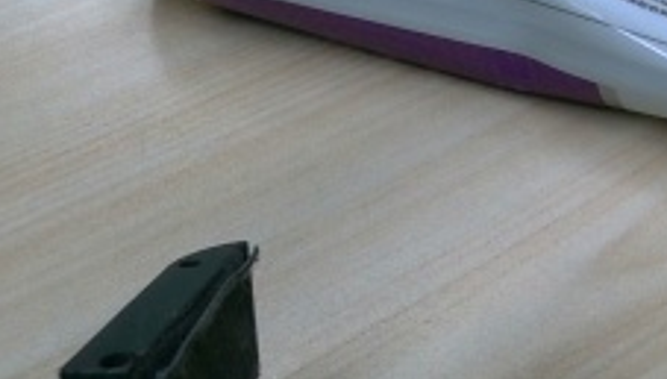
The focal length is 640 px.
**Question:** Give me the direct distance from the toothpaste tube at (512, 13) to pixel (69, 292). (in meters)
**Answer:** Approximately 0.111 meters.

**Question:** How much extra depth does pixel (71, 63) have over pixel (662, 136) (meters)?
**Answer:** Approximately 0.024 meters.

**Question:** Please report the distance between the lens and the toothpaste tube at (512, 13). (in meters)
**Answer:** Approximately 0.140 meters.

**Question:** Distance from pixel (662, 136) to pixel (351, 268) (meters)?
**Answer:** Approximately 0.082 meters.

**Question:** Measure pixel (492, 110) to pixel (377, 27), straight line. (in meters)
**Answer:** Approximately 0.034 meters.

